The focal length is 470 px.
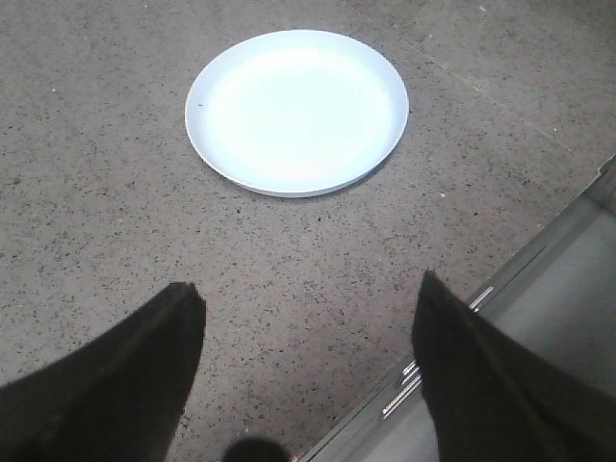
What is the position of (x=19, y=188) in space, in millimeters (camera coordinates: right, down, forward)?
(-229, -17, 377)

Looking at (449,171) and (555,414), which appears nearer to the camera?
(555,414)

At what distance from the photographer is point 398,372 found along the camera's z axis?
0.952 ft

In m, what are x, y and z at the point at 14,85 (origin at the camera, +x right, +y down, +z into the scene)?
(-0.275, -0.117, 0.445)

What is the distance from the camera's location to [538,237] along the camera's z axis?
339 mm

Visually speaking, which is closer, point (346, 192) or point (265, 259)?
point (265, 259)

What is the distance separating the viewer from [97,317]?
1.034 ft

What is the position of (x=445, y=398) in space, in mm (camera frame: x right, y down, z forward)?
(29, 40, 99)

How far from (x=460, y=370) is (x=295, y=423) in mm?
207

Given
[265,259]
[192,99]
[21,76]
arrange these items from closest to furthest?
[265,259]
[192,99]
[21,76]

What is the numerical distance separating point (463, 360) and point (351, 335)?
0.706 feet

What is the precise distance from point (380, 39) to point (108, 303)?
0.338 m

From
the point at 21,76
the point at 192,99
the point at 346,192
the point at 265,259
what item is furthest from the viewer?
the point at 21,76

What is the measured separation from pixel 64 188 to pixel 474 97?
0.348 m

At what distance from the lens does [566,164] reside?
1.212ft

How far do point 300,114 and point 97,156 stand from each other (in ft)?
0.564

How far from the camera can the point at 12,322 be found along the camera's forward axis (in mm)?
315

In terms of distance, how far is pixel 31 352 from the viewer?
0.304 meters

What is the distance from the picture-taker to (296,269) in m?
0.328

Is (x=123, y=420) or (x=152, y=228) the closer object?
(x=123, y=420)

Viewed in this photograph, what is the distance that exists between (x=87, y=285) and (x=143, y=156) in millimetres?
116

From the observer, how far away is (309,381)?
0.942 feet

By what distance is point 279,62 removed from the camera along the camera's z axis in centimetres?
43.9
